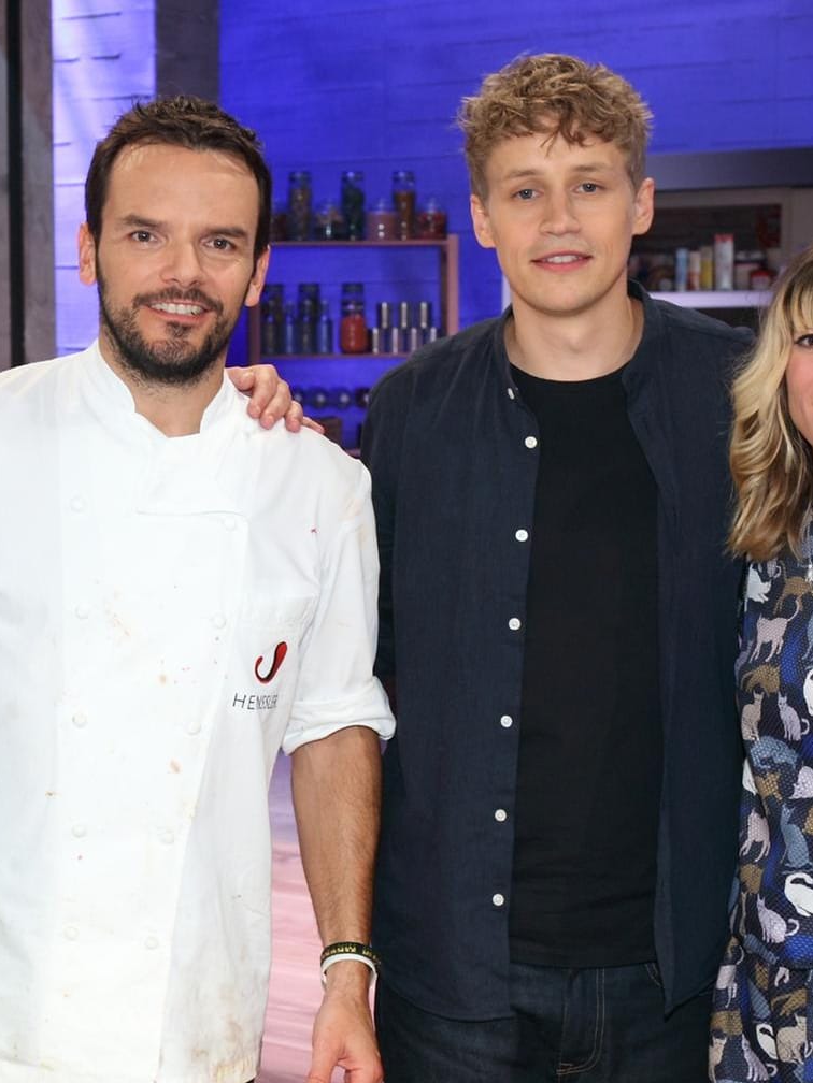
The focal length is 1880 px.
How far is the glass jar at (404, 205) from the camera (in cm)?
836.7
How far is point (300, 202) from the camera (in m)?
8.477
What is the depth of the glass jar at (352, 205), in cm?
840.6
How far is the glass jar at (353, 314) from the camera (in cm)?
826.6
